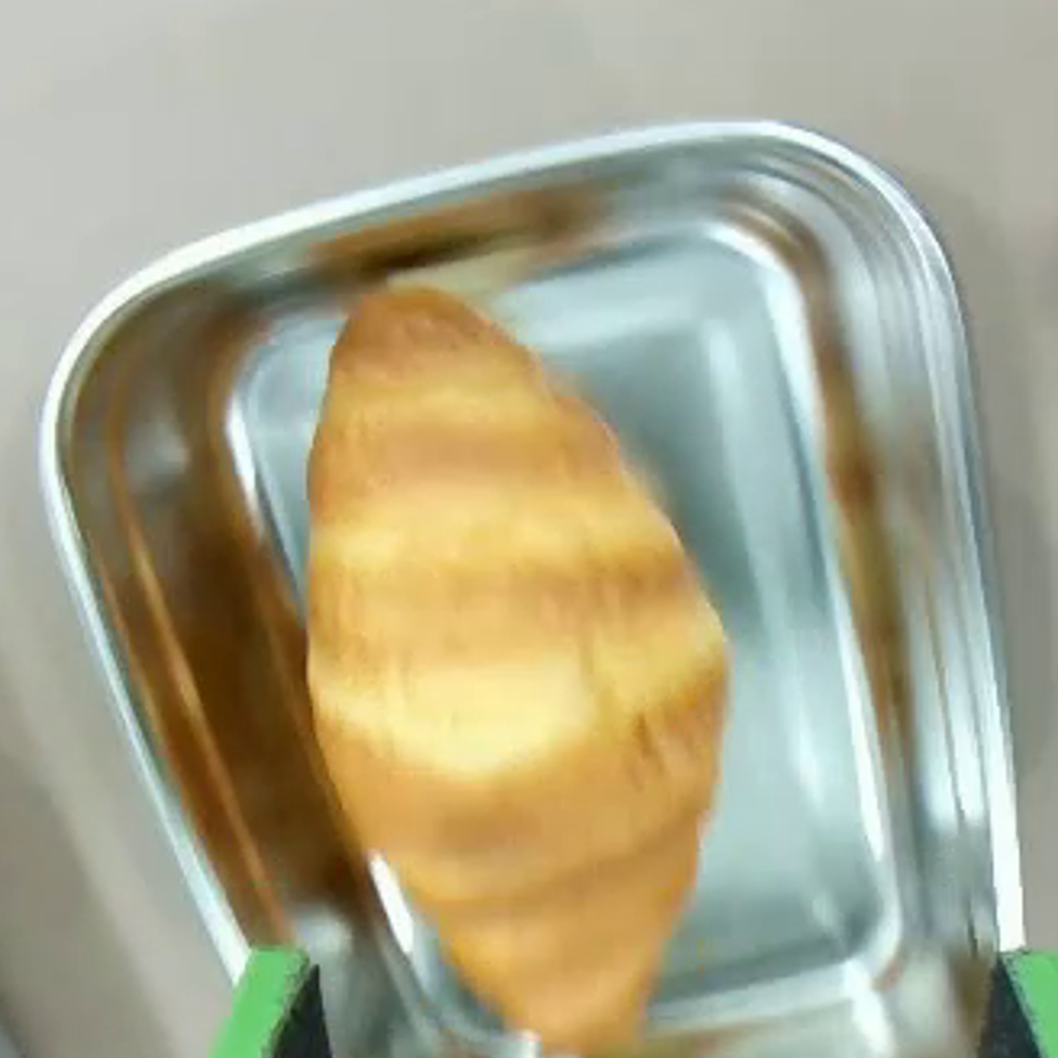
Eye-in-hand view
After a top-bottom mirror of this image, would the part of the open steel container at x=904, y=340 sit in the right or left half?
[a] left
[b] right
b
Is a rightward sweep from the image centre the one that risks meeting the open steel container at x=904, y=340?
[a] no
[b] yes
b
